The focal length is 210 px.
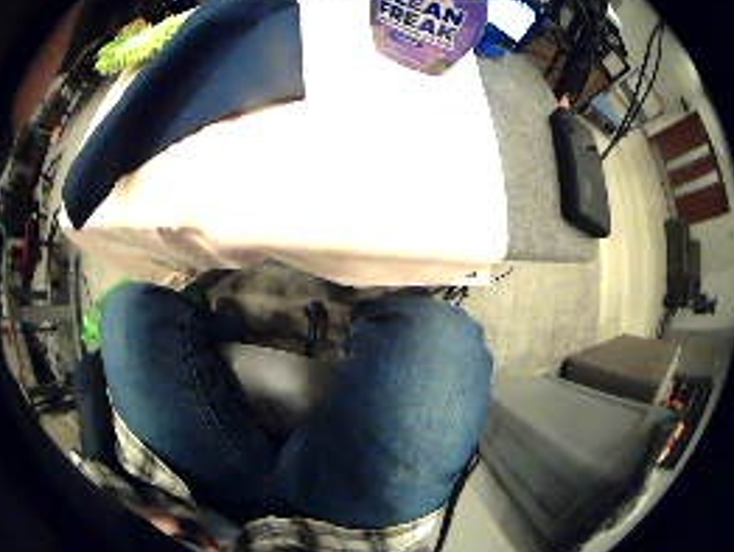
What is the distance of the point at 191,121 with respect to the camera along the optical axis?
0.117 m

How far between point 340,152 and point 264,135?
0.063 m

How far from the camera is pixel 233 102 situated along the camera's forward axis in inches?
4.63

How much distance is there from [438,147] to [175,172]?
219 millimetres

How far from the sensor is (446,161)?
13.7 cm

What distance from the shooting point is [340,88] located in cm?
13.3

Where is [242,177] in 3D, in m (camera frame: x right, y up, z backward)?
(-0.091, 0.070, -0.129)

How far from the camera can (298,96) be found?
0.125 m

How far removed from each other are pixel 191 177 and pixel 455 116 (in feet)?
0.729

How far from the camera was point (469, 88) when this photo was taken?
138 mm

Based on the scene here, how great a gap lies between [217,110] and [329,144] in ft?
0.355

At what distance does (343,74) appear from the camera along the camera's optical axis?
5.25 inches

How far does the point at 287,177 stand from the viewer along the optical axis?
0.430 ft

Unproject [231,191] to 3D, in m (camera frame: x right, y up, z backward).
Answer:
(-0.098, 0.060, -0.128)

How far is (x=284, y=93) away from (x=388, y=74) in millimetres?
92

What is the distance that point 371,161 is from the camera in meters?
0.134

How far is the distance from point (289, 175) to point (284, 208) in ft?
0.083

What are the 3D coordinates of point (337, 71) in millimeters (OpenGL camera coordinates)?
(-24, 179, -133)
